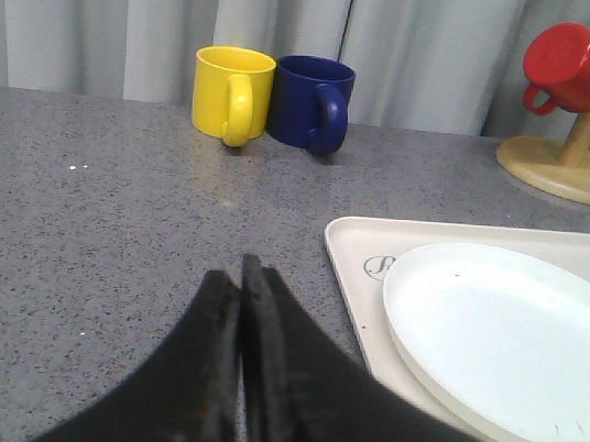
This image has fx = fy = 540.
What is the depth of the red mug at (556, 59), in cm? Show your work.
True size ≈ 8.0 cm
Opposite edges: (556, 25), (556, 107)
Size in the image = 107 - 25 = 82 px
Distance from the camera = focal length · true size / size in the image = 540 · 8.0 / 82 = 52.7 cm
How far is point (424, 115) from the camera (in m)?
0.691
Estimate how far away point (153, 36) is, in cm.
62.7
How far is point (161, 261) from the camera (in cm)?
39.5
